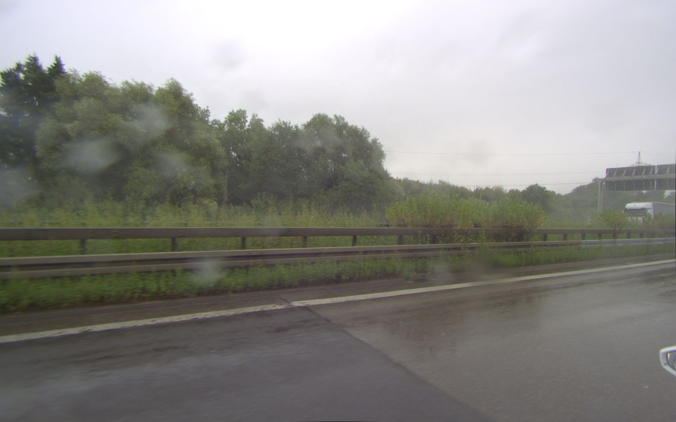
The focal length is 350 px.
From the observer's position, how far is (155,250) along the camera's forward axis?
5932mm

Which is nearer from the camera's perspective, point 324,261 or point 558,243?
point 324,261

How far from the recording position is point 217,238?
708 centimetres

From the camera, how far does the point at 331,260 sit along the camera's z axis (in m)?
7.51

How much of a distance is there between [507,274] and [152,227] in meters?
7.96

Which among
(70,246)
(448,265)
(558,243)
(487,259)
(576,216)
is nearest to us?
(70,246)

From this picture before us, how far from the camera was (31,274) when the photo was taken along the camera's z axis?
5.12 metres

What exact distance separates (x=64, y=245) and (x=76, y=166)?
96.4ft

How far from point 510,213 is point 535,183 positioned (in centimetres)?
7680

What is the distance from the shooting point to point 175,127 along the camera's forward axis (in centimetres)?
3656

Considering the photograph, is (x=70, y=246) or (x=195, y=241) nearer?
(x=70, y=246)

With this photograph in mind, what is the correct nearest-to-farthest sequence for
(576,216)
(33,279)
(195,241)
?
(33,279), (195,241), (576,216)

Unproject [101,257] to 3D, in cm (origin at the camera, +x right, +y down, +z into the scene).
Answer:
(-382, 67, 553)

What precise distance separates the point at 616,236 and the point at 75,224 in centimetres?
1801

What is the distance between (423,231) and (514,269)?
3537 mm

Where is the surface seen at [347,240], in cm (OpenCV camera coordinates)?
(17, 64, 868)

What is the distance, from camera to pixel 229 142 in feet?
165

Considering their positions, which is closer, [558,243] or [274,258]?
[274,258]

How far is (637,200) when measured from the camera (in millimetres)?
47963

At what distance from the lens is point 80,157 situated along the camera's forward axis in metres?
29.2

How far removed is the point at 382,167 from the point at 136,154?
98.1 feet

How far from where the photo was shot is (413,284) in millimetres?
7134

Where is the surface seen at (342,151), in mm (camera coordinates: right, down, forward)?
(159, -7351, 42781)
